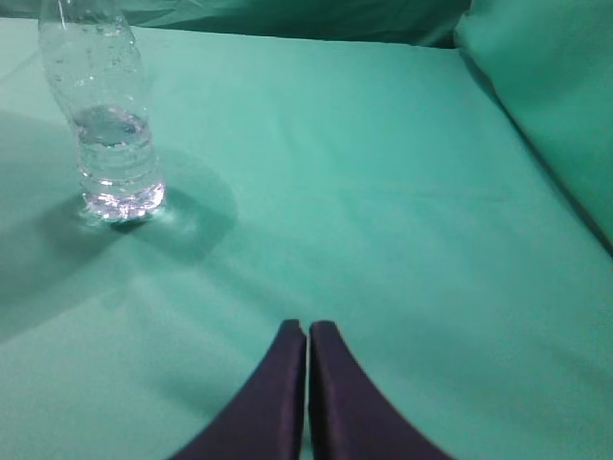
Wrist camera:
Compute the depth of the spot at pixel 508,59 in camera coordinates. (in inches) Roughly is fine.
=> About 19 inches.
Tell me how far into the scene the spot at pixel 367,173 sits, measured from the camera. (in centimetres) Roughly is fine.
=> About 40 centimetres.
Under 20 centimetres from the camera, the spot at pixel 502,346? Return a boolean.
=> False
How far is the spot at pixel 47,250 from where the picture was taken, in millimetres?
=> About 318 millimetres.
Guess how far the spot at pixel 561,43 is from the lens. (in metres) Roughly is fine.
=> About 0.40 metres.
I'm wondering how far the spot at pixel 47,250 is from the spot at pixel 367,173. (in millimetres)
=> About 247 millimetres.
